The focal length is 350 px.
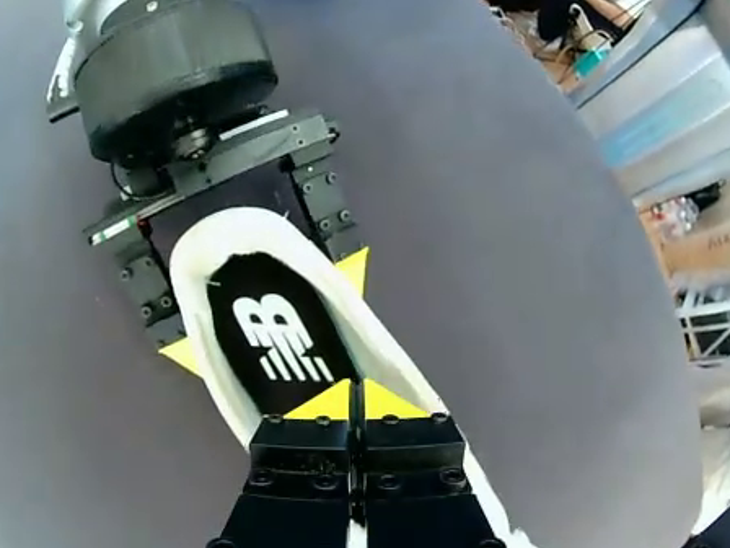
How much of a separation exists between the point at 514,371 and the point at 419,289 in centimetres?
10.1

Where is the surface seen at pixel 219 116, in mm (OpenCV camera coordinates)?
(-48, -51, 97)

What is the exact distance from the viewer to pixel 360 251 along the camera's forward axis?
6.97 inches

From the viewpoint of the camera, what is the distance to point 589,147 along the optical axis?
1.022 ft

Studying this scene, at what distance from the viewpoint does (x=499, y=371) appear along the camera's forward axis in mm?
239

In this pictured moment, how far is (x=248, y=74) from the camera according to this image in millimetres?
81

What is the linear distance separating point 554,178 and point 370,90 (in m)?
0.191

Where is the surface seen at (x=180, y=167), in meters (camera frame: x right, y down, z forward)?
(-0.080, -0.045, 0.128)

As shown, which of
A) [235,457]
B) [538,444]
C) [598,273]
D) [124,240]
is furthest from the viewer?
[598,273]

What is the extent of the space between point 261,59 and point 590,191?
344 mm

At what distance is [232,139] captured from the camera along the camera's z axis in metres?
0.135

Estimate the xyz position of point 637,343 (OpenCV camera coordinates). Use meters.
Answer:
(0.295, 0.081, 0.283)

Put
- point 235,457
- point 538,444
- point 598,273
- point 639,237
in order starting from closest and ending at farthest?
point 235,457, point 538,444, point 598,273, point 639,237

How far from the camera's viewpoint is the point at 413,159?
0.253 meters

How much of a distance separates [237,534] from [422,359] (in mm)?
187

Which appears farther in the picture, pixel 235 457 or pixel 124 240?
pixel 235 457

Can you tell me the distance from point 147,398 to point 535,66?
49.2 cm

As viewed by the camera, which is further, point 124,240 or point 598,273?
point 598,273

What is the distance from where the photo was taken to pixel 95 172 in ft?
0.637

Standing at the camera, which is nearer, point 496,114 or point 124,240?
point 124,240

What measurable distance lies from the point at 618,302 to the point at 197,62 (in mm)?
379

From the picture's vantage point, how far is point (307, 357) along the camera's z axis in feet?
0.557

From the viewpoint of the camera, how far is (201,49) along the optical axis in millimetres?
68
